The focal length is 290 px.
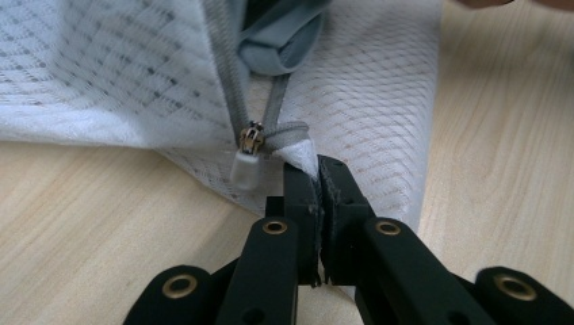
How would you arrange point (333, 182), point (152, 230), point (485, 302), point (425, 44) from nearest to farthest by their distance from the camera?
1. point (485, 302)
2. point (333, 182)
3. point (152, 230)
4. point (425, 44)

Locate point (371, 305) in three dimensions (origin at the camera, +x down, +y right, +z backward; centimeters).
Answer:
(3.3, 1.9, -6.7)

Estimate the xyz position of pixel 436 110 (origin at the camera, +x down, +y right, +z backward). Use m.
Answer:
(-0.028, 0.079, -0.154)

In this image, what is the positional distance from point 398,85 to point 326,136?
6.1cm

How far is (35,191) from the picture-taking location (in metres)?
0.113

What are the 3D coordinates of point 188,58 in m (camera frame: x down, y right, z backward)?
(-0.027, -0.026, -0.077)

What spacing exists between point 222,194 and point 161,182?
0.031 m

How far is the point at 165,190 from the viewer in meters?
0.119

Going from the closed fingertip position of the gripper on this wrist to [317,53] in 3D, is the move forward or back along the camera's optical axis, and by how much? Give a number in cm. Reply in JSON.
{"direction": "forward", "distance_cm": 4.2}

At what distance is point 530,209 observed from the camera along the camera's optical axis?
0.444 feet

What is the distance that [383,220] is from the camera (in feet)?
0.237

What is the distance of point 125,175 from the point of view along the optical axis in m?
0.120

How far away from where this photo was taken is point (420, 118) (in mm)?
146

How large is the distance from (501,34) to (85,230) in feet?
0.830

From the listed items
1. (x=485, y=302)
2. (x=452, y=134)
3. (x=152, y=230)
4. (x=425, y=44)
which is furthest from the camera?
(x=425, y=44)

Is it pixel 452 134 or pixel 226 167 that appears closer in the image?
pixel 226 167

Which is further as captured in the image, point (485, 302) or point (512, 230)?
point (512, 230)

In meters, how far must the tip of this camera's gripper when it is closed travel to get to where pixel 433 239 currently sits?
0.059

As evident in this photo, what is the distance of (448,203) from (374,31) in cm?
10.4

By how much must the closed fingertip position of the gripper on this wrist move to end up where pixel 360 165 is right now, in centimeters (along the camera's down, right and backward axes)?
(-0.6, 1.9, -0.1)

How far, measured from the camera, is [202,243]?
11.2cm

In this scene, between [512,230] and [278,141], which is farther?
[512,230]

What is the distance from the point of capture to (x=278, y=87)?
0.140 meters

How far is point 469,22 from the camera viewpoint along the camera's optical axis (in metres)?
0.190

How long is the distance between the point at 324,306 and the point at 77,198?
103 millimetres

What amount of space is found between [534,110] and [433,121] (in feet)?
0.210

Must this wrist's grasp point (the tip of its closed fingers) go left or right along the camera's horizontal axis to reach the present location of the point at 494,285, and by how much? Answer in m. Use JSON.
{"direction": "right", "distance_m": 0.030}
